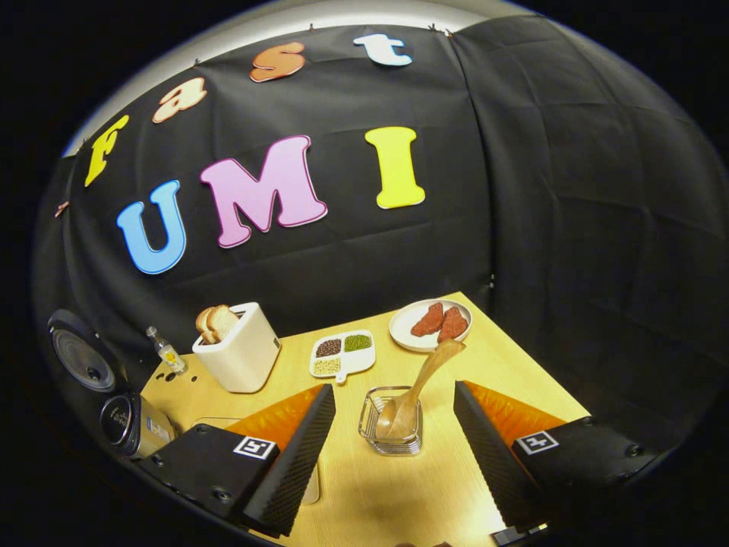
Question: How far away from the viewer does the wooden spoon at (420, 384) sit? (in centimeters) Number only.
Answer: 26.3

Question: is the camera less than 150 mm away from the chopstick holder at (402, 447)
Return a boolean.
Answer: False

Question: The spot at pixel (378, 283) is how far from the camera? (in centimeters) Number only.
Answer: 80.2

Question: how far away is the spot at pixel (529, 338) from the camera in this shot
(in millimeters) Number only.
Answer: 778

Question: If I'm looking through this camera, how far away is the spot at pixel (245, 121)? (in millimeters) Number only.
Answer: 539

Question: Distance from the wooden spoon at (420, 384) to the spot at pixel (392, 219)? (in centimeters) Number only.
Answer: 59.7

